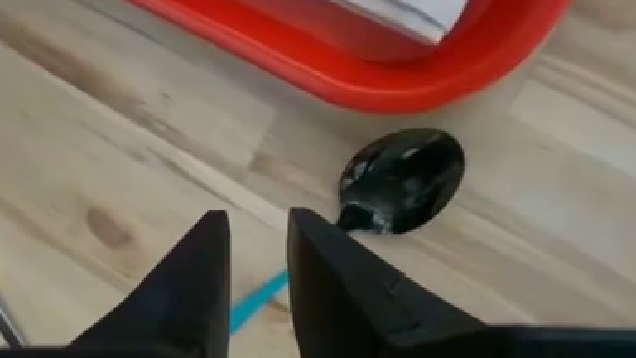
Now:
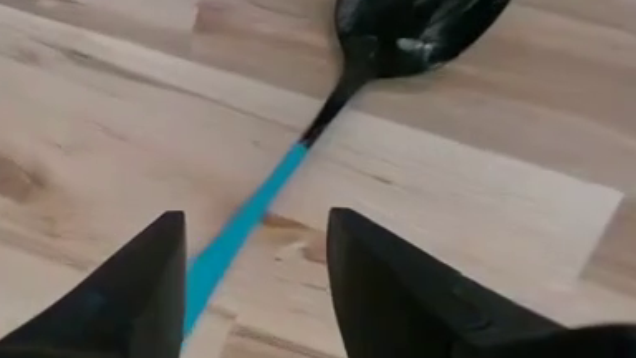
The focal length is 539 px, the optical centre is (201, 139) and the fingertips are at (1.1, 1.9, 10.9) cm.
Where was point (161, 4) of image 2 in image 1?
[231, 146]
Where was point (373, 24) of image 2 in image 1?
[363, 194]
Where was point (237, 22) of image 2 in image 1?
[276, 170]
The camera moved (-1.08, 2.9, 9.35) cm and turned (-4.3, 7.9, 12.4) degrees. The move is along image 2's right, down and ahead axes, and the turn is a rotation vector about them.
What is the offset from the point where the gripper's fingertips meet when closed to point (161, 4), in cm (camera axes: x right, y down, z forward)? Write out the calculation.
Match in image 1: (231, 146)
Lens distortion: small
Corrected for the turn = (231, 146) rotated by (4.3, -7.9, -12.4) degrees = (154, 107)
Shift in y = 107 - 4 = 103 px
Pixels from centre = 107 - 139 = -32 px
Depth = (focal length * move down - pixels from centre * move ahead) / shift = (539 * 2.9 - (-32) * 9.35) / 103 = (1563.1 - (-299.2)) / 103 = 1862.3 / 103 = 18.1 cm
Right of the camera = (x - centre x) * depth / focal length = (161 - 201) * 18.1 / 539 = -1.3 cm
Down from the camera = (y - centre y) * depth / focal length = (4 - 139) * 18.1 / 539 = -4.5 cm
Offset = (right, down, depth) - fingertips = (-1.3, -4.5, 18.1) - (1.1, 1.9, 10.9) = (-2.4, -6.4, 7.2) cm
Between the fingers? no
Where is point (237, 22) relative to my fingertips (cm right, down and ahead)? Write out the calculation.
Match in image 1: (276, 170)
Lens distortion: small
Corrected for the turn = (276, 170) rotated by (4.3, -7.9, -12.4) degrees = (202, 121)
Shift in y = 121 - 22 = 99 px
Pixels from centre = 121 - 139 = -18 px
Depth = (focal length * move down - pixels from centre * move ahead) / shift = (539 * 2.9 - (-18) * 9.35) / 99 = (1563.1 - (-168.3)) / 99 = 1731.4 / 99 = 17.5 cm
Right of the camera = (x - centre x) * depth / focal length = (237 - 201) * 17.5 / 539 = 1.2 cm
Down from the camera = (y - centre y) * depth / focal length = (22 - 139) * 17.5 / 539 = -3.8 cm
Offset = (right, down, depth) - fingertips = (1.2, -3.8, 17.5) - (1.1, 1.9, 10.9) = (0.1, -5.7, 6.6) cm
Between the fingers? no
